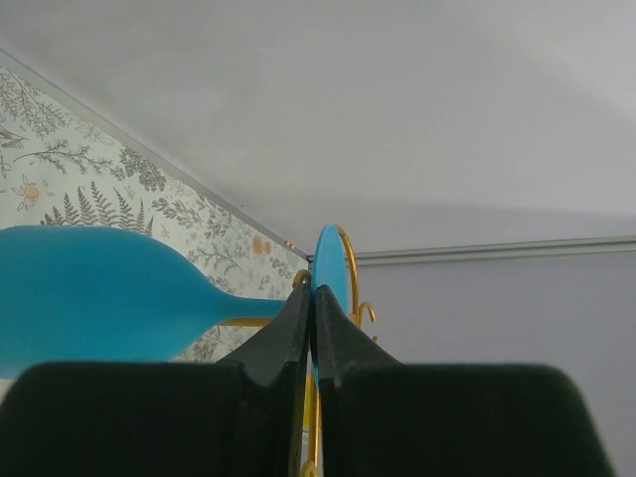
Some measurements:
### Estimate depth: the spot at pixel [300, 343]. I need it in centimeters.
about 9.1 cm

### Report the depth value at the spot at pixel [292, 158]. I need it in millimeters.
about 551 mm

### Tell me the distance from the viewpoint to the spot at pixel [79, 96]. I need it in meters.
about 0.435 m

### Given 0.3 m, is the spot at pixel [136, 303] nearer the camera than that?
yes

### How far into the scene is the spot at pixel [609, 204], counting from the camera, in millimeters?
about 657 mm

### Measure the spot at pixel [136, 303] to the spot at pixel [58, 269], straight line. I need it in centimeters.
about 3.7 cm

